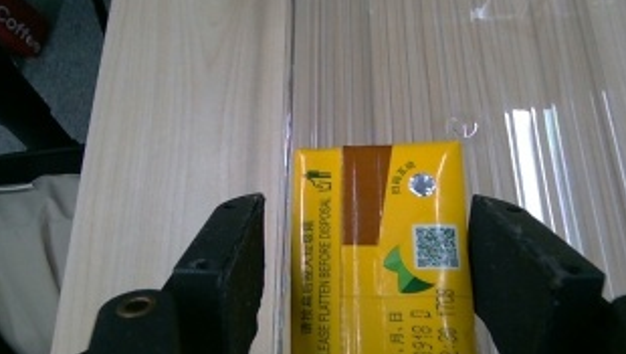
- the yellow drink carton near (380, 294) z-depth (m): 0.091
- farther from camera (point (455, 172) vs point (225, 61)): point (225, 61)
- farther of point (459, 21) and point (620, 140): point (459, 21)
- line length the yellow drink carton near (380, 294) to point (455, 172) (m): 0.032
